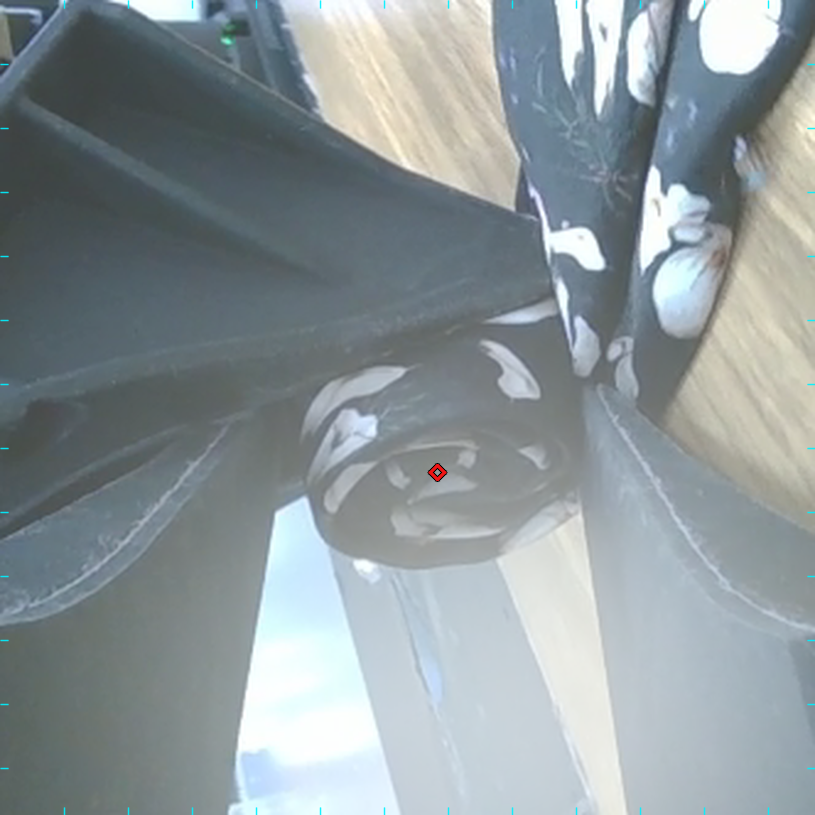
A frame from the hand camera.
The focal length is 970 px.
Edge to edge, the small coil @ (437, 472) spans 4.0 centimeters.
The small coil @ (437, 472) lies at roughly 13.6 centimeters from the camera.
